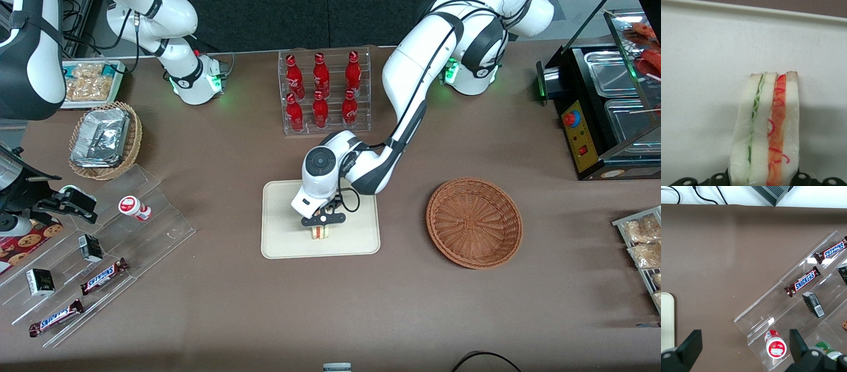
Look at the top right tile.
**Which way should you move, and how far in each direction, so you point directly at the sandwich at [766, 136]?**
Translate 0.3 cm to the right and 3.7 cm up.

